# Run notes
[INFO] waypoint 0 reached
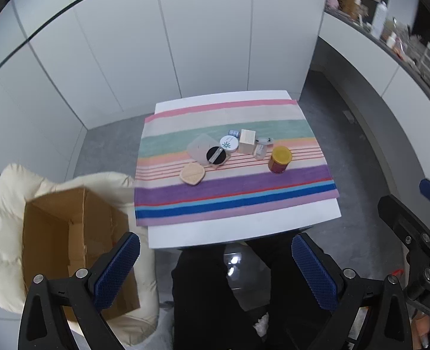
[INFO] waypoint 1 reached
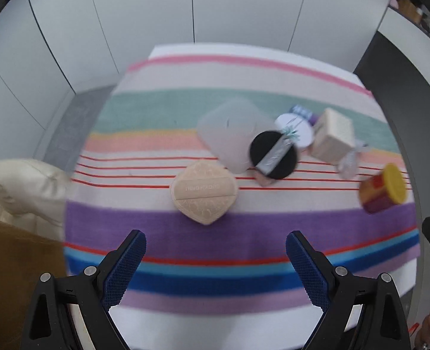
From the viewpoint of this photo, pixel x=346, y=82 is 31.5 cm away.
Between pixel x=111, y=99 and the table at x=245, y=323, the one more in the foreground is the table at x=245, y=323.
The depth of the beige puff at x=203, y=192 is 18.2 cm.
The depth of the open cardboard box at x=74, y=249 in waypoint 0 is 44.3 cm.
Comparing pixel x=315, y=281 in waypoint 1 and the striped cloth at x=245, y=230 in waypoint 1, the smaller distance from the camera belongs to pixel x=315, y=281 in waypoint 1.
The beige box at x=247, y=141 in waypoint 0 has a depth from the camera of 49.4 cm.
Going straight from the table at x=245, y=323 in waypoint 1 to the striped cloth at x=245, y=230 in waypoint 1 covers 10.3 cm.
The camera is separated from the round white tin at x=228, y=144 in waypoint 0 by 53.5 cm.
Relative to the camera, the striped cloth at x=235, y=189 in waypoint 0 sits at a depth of 48.5 cm.
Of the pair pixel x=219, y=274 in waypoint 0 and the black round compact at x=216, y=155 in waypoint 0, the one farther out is the black round compact at x=216, y=155 in waypoint 0.
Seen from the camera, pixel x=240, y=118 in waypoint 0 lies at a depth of 60.1 cm.
